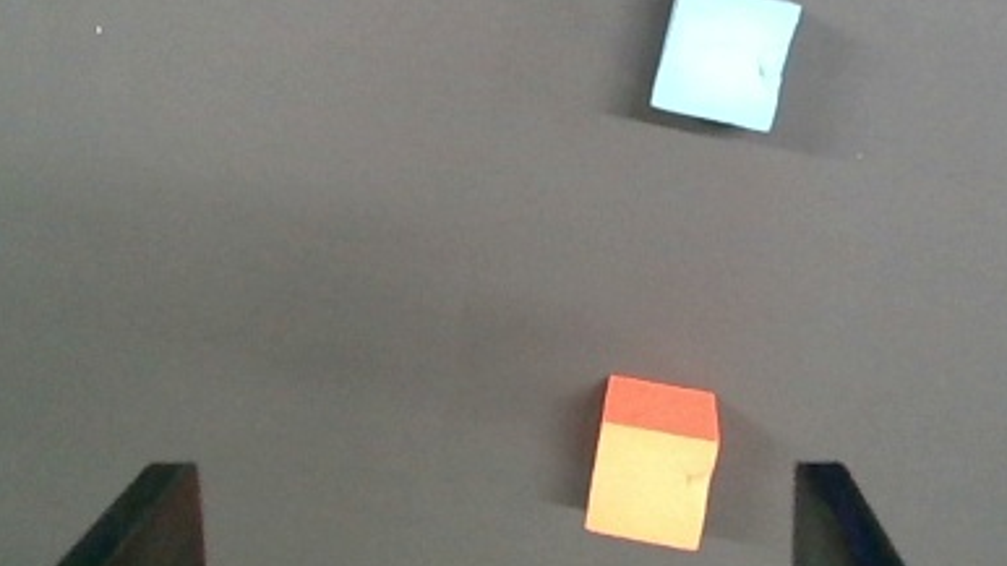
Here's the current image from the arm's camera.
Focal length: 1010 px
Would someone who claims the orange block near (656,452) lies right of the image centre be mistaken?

no

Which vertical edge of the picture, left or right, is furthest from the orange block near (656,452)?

left

